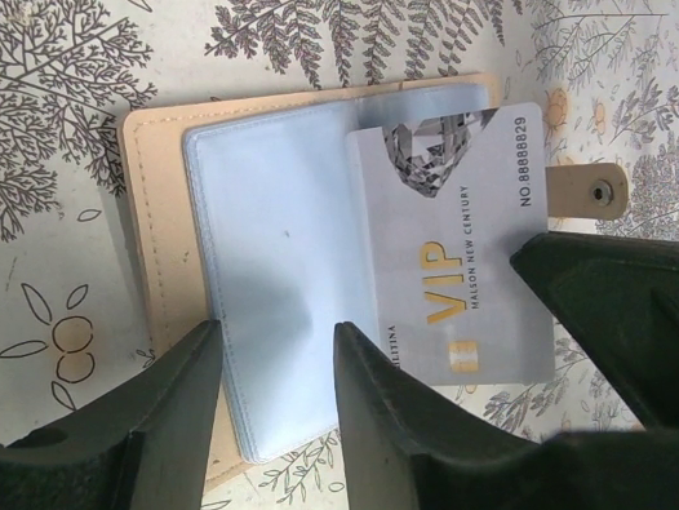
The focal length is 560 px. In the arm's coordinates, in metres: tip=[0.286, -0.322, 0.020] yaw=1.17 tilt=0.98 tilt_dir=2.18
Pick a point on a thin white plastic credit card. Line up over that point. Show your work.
Thin white plastic credit card: at (452, 168)
Spot straight below the gripper: (257, 325)
Gap right in the picture ≈ 0.046 m
Gap up in the picture ≈ 0.045 m
Picture right, in the arm's axes = (cos(yaw), sin(yaw)) = (cos(1.17), sin(1.17)) = (0.390, 0.921)
Picture up, in the arm's axes = (-sin(yaw), cos(yaw)) = (-0.921, 0.390)
Move = gap right · picture right + gap up · picture up = 0.046 · (0.390, 0.921) + 0.045 · (-0.921, 0.390) = (-0.024, 0.060) m
Target = tip + move = (0.286, -0.322) + (-0.024, 0.060) = (0.262, -0.262) m
Distance to move = √((-0.024)² + 0.060²) = 0.065 m
Lined up before moving (within 0.02 m)? 0.065 ≥ 0.02, so no
